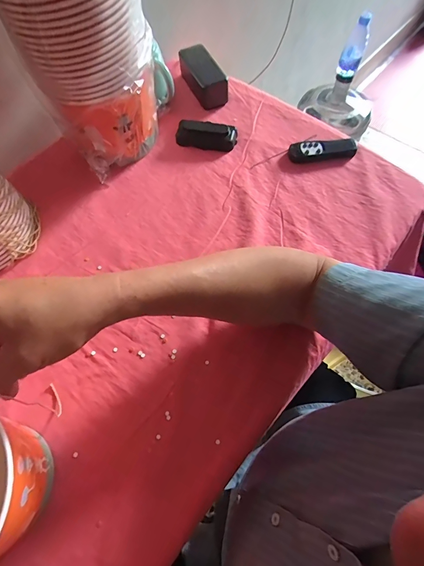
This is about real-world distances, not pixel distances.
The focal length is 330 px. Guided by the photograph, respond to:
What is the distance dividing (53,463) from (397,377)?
1.250 feet

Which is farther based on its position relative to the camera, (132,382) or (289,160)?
(289,160)

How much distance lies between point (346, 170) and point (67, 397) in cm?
55.9

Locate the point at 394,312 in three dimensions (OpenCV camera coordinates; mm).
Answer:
(163, 26, 293)

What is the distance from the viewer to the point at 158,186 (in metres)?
0.56

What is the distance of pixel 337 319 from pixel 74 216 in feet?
1.43

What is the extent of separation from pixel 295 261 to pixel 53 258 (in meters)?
0.36

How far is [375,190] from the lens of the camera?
54.8 cm

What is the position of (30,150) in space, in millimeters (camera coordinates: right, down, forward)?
(-341, -250, 617)

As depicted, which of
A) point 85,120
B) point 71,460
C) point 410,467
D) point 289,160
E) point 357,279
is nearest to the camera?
point 410,467

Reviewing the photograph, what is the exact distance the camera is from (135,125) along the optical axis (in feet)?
1.74

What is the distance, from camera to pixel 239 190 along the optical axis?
54.8cm

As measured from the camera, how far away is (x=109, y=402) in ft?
1.35

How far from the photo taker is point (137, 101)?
50.2cm

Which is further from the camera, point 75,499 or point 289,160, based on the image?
point 289,160

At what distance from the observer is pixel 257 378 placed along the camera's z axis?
0.42 m

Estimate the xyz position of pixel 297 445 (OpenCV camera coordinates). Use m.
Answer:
(0.101, 0.192, 0.389)

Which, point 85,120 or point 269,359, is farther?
point 85,120

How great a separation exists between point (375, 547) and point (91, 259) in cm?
46.1

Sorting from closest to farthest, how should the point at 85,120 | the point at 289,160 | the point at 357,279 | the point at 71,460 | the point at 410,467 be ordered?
the point at 410,467 < the point at 357,279 < the point at 71,460 < the point at 85,120 < the point at 289,160

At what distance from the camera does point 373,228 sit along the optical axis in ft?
1.67

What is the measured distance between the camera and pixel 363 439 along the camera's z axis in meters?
0.31

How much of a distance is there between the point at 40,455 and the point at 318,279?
35.4 centimetres
